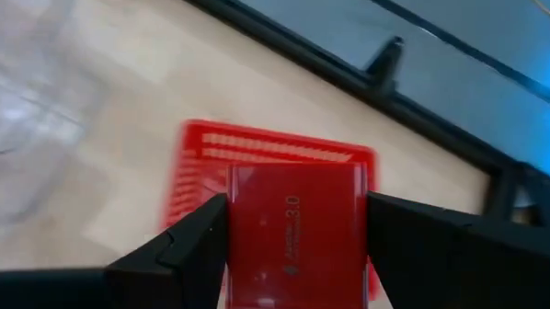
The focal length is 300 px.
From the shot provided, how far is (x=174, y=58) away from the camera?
0.292m

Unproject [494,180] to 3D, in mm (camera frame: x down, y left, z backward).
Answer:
(28, -229, -315)

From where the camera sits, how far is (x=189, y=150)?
0.722 ft

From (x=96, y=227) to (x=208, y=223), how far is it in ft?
0.666

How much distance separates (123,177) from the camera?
24.8cm

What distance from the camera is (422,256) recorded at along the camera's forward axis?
0.068 m

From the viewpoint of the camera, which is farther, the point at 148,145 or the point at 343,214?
the point at 148,145

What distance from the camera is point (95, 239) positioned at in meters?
0.229

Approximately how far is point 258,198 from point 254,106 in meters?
0.210

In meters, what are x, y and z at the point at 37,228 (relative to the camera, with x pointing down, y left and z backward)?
(0.057, 0.183, -0.223)

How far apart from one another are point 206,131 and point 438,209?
176 mm

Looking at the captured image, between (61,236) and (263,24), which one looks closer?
(61,236)

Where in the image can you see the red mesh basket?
[206,143]

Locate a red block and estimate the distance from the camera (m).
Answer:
(292, 233), 0.091 m

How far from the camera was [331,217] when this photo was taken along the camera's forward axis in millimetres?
90

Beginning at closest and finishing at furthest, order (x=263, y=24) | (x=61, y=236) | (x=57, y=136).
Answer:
1. (x=61, y=236)
2. (x=57, y=136)
3. (x=263, y=24)

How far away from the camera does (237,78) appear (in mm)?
299

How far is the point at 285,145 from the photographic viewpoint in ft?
0.779

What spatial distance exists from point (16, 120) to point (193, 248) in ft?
0.897
